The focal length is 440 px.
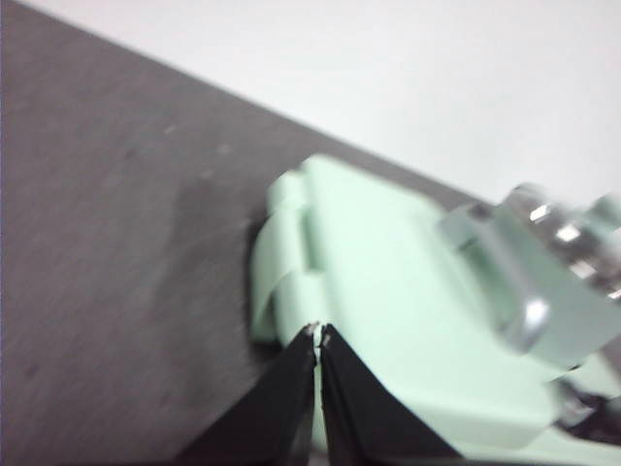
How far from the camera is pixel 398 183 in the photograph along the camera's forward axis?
72.7 centimetres

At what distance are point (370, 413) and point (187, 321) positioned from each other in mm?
260

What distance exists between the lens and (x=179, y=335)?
303mm

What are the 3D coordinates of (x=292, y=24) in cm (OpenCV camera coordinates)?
(-3.7, -30.4, 64.4)

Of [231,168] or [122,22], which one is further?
[122,22]

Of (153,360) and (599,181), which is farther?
(599,181)

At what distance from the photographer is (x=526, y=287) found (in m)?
0.311

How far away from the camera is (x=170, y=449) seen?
0.800 ft

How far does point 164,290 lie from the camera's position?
32.6 cm

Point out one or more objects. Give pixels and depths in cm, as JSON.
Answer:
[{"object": "flat griddle cover", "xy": [388, 290], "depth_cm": 30.1}]

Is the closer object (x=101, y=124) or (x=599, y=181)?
(x=101, y=124)

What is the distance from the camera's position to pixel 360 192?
0.407 meters

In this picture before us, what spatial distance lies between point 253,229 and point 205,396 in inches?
7.65

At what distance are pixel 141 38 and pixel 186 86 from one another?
0.090 meters

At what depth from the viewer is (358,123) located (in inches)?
29.65

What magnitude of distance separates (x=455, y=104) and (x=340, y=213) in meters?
0.495

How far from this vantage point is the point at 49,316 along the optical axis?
0.884 feet

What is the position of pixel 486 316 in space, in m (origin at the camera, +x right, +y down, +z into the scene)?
(0.126, 0.062, 0.331)
